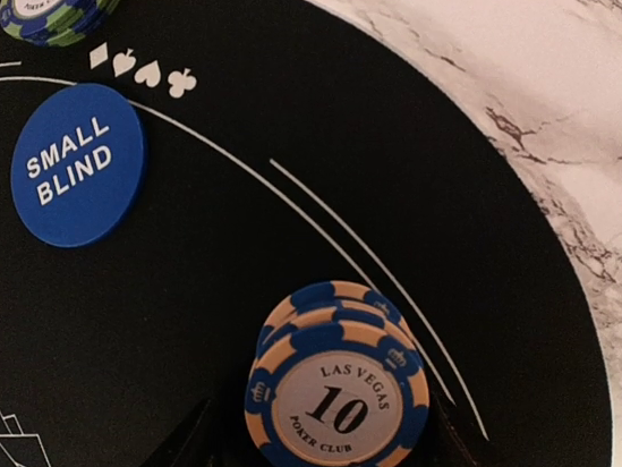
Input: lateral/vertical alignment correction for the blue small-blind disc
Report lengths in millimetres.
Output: 69 millimetres to the left, 60 millimetres up.
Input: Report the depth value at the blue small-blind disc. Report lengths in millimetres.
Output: 96 millimetres.
